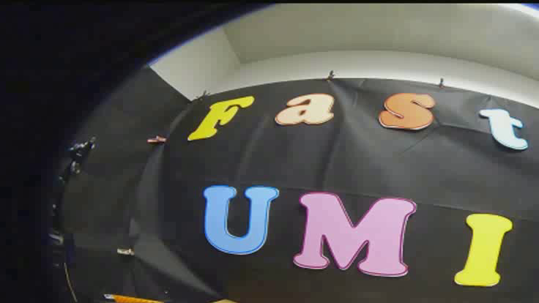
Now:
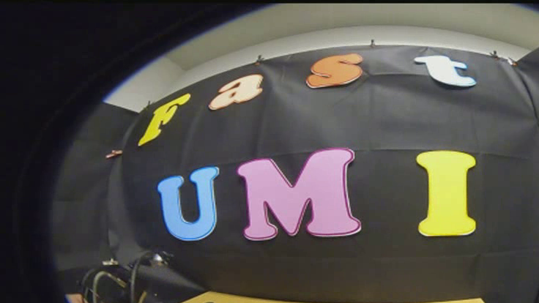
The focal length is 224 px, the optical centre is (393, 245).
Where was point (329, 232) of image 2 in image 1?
[378, 272]
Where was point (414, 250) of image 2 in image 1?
[444, 294]
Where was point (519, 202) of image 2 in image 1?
[536, 263]
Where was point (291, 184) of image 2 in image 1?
[353, 224]
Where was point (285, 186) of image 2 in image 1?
[346, 225]
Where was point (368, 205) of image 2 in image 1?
[417, 253]
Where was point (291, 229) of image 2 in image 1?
[343, 264]
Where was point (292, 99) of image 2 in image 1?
[363, 135]
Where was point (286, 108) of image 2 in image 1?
[357, 143]
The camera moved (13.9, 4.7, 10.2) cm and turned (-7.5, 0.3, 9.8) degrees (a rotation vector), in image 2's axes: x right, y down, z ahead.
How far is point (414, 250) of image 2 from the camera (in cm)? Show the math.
Match in image 1: (444, 294)
Lens distortion: too large to triangulate
Estimated depth ≈ 64.6 cm
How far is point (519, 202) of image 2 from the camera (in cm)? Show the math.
Match in image 1: (536, 263)
Lens distortion: too large to triangulate
Estimated depth ≈ 61.1 cm
